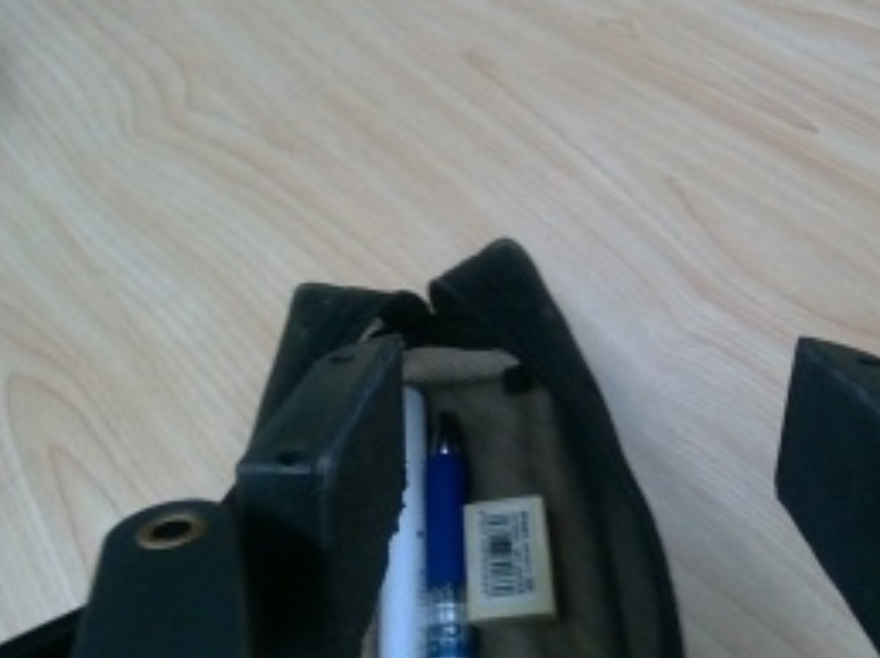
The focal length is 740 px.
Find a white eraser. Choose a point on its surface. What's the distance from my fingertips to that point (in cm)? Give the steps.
Where the fingertips would meet: at (579, 403), depth ≈ 11.2 cm
White eraser: at (509, 550), depth ≈ 20.8 cm
Forward = object depth - fingertip depth = 20.8 - 11.2 = 9.6 cm
Right of the fingertips ≈ -1.2 cm
Down from the fingertips ≈ 4.7 cm
Total distance = √(forward² + right² + down²) = √(9.6² + (-1.2)² + 4.7²) = 10.8 cm
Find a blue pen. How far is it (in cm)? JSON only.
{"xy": [448, 629], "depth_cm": 19.3}
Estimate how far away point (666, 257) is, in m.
0.26
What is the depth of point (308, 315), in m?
0.18
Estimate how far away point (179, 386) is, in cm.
25.3
